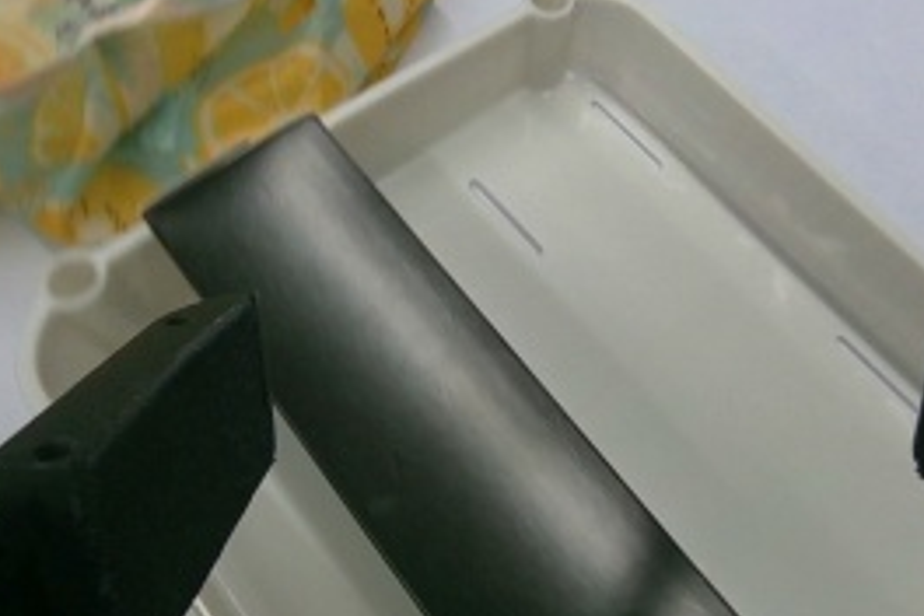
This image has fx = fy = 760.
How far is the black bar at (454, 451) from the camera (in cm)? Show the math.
Real span ≈ 4.6 cm
Edges: (365, 527), (536, 383)
Apparent span = √((536 − 365)² + (527 − 383)²) = 224 px
Distance from the camera = focal length × real span / apparent span = 760 × 4.6 / 224 = 15.6 cm
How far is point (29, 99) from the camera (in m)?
0.19
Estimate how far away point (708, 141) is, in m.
0.25
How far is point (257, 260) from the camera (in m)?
0.17
